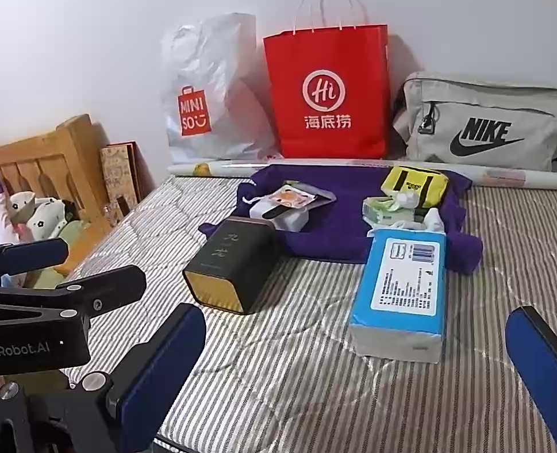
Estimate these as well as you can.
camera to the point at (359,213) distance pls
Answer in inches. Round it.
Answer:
22 in
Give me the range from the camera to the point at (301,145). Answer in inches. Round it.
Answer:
29 in
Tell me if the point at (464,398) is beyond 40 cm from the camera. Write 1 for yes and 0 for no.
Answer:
0
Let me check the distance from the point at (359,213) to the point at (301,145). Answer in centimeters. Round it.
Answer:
25 cm
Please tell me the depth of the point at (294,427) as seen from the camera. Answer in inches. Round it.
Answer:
12 in
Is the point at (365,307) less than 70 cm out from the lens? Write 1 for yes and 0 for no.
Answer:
1
